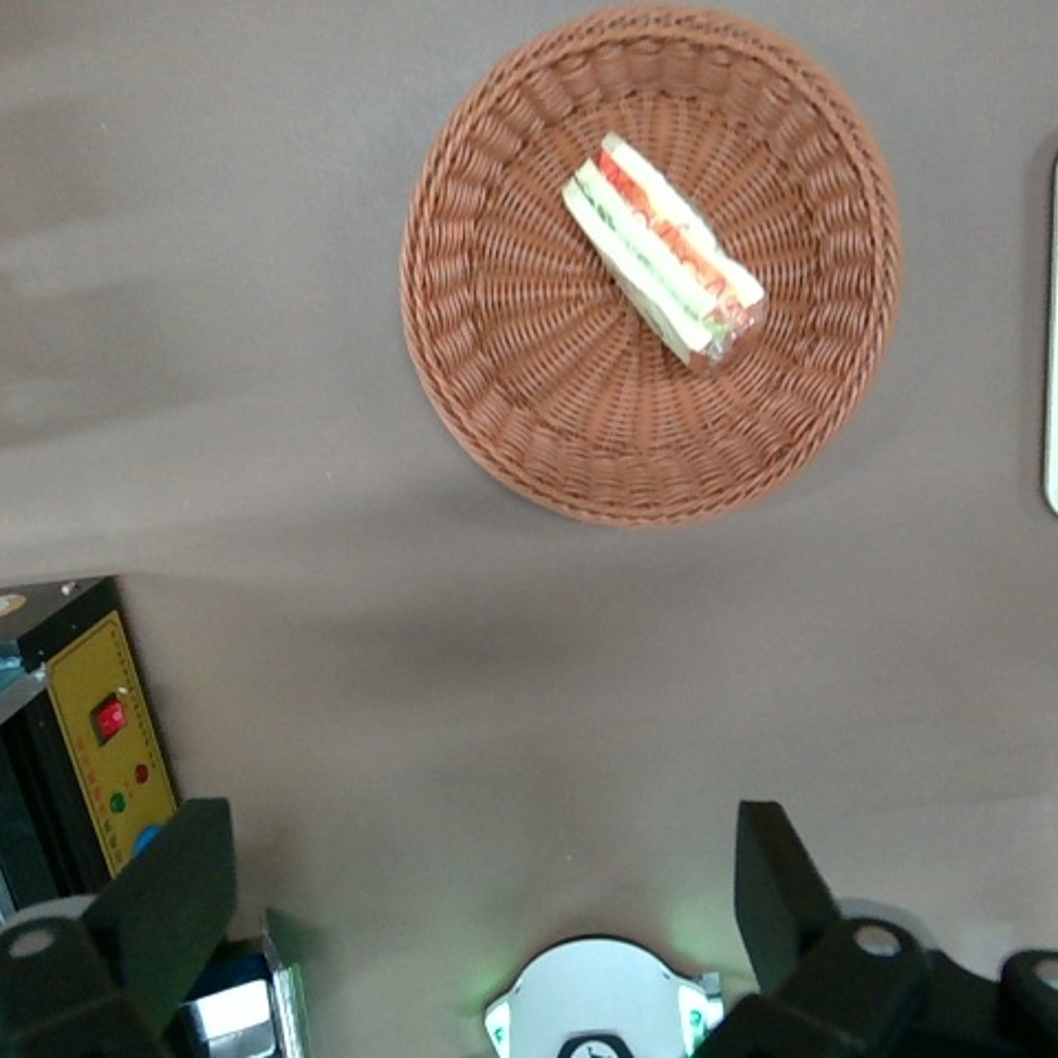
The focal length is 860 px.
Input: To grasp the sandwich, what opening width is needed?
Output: It's about 5.5 centimeters across.
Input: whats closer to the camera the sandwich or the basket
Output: That's the sandwich.
